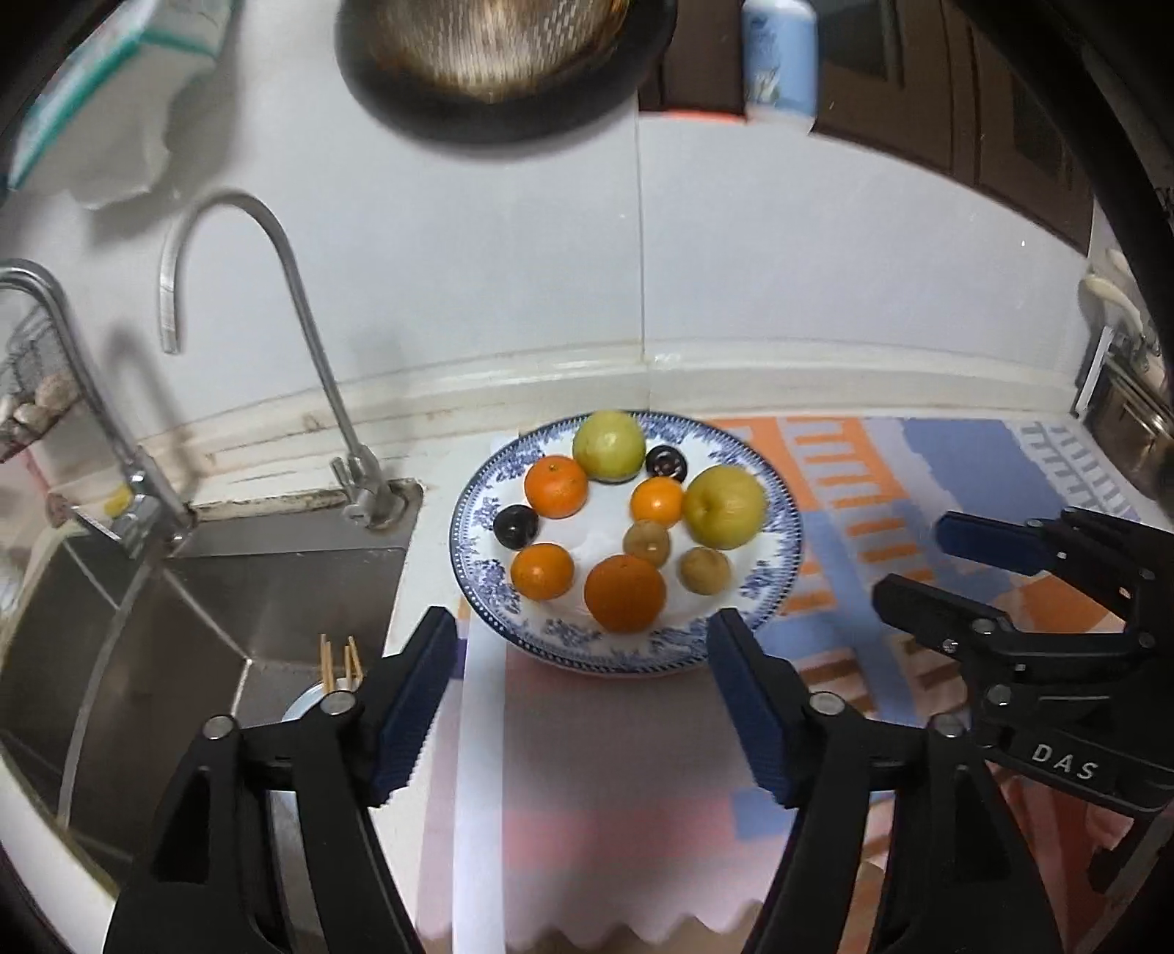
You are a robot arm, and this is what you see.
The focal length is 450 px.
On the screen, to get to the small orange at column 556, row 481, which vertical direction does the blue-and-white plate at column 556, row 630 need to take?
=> up
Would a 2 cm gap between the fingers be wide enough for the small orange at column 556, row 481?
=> no
